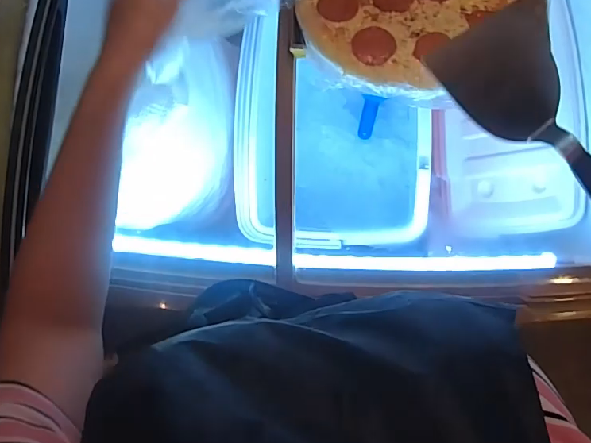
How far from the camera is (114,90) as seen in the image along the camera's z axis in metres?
0.331

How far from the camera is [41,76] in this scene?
0.492 m

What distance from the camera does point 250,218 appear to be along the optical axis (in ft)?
2.484

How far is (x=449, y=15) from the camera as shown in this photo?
0.423m

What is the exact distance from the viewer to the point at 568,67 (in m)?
0.638

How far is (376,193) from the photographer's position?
3.097ft

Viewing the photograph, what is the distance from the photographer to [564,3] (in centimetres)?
64.1

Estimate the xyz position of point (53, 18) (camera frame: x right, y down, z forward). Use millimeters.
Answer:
(-289, -228, 491)

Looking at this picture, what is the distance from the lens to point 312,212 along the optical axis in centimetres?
95.4

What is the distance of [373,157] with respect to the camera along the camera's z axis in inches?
37.89
